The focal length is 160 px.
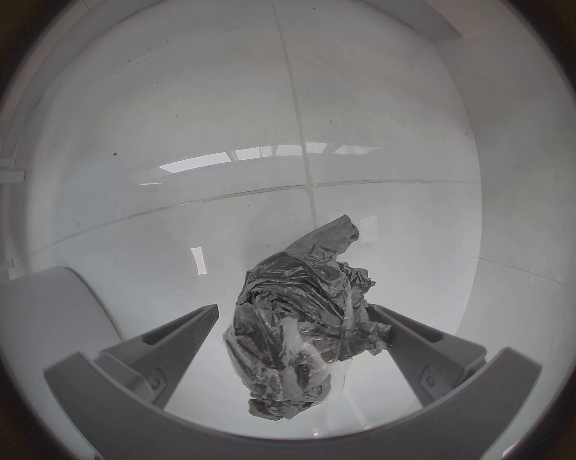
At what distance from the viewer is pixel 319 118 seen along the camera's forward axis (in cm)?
12.7

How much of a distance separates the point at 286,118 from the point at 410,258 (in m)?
0.23

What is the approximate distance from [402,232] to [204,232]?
0.22 metres

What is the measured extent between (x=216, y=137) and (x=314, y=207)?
10.6 centimetres

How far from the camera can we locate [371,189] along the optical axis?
148 mm

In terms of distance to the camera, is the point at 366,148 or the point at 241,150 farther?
the point at 366,148

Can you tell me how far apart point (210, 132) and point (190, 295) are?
148 millimetres

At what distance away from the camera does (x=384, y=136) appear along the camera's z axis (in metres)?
0.14

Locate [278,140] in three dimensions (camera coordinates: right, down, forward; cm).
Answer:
(-0.8, -7.7, 12.3)

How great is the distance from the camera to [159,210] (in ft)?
0.36

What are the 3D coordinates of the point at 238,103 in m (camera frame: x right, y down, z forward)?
(-0.044, -0.113, 0.111)

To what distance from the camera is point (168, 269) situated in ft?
0.39

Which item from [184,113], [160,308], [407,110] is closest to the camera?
[184,113]

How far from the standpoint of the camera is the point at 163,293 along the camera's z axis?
123 mm

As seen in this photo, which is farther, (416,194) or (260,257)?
(416,194)

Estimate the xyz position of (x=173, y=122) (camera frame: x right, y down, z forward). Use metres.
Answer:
(-0.102, -0.096, 0.100)

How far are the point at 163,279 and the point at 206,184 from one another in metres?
0.10

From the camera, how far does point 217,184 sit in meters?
0.12

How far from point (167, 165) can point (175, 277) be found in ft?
0.33

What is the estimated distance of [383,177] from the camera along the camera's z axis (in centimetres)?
15.0

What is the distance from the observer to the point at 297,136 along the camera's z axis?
0.13 metres

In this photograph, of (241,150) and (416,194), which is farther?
(416,194)

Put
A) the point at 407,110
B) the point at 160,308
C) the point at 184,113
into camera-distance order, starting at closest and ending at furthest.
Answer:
the point at 184,113 < the point at 160,308 < the point at 407,110
